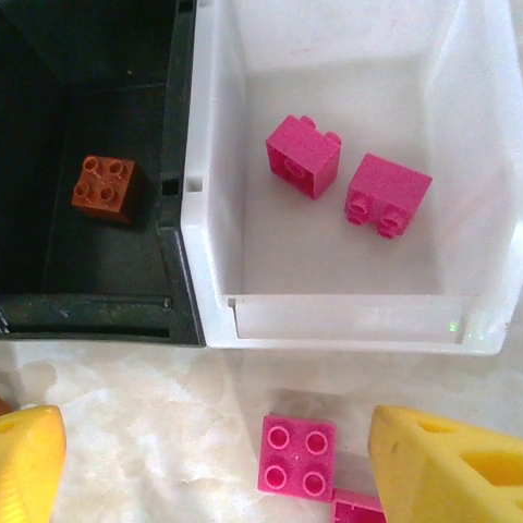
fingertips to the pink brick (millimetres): 106
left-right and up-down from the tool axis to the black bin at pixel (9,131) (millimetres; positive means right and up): (-111, 38)
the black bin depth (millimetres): 230
